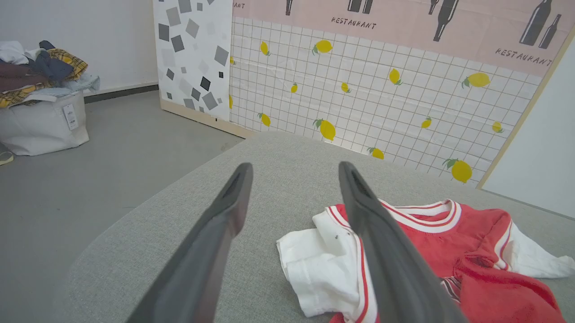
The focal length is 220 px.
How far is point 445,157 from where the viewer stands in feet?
2.891

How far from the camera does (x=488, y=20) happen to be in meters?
0.677

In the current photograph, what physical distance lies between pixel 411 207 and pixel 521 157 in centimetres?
92.8

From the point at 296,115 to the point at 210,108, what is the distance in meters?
0.537

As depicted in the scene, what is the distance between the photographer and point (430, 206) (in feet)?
1.136

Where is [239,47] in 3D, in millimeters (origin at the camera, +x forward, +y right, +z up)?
(1048, -224, 511)

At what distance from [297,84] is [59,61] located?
98.3cm

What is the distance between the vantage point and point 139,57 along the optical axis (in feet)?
5.144

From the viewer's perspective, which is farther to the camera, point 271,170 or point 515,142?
point 515,142

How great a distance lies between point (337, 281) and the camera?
20.0 cm

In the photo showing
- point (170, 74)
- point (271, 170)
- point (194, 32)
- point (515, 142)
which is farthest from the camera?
point (170, 74)

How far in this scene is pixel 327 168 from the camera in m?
0.421

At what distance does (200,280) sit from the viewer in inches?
2.40

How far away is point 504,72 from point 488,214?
2.322 ft

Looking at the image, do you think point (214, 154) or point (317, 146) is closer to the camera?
point (317, 146)

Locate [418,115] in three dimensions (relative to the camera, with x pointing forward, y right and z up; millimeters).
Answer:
(865, 533, 151)

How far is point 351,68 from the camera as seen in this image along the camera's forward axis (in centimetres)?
89.5

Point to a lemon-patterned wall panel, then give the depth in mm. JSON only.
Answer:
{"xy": [381, 89], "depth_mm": 881}
